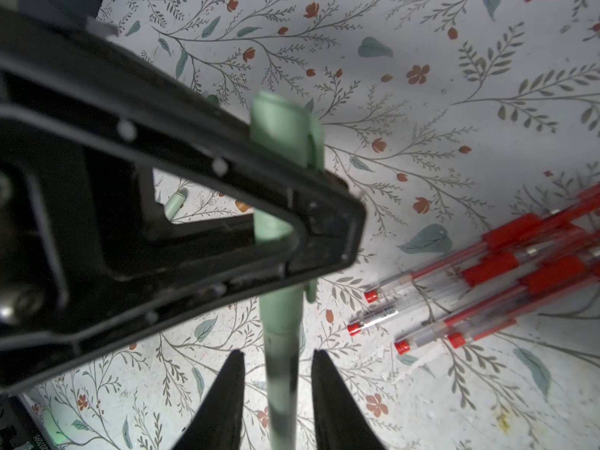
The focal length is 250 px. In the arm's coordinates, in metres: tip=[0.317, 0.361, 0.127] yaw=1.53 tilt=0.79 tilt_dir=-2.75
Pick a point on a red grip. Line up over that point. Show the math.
Red grip: at (501, 262)
Going straight down, the gripper lands at: (338, 325)
Gap right in the image ≈ 0.105 m
Gap up in the image ≈ 0.042 m
Image right, in the arm's axes = (cos(yaw), sin(yaw)) = (cos(1.53), sin(1.53)) = (0.041, 0.999)
Image up, in the arm's axes = (-sin(yaw), cos(yaw)) = (-0.999, 0.041)
Move = gap right × image right + gap up × image up = 0.105 × (0.041, 0.999) + 0.042 × (-0.999, 0.041) = (-0.038, 0.107) m
Goal = tip + move = (0.317, 0.361) + (-0.038, 0.107) = (0.279, 0.468) m
Distance to move = √((-0.038)² + 0.107²) = 0.114 m
Lined up to begin with (within 0.02 m)? 0.114 ≥ 0.02, so no
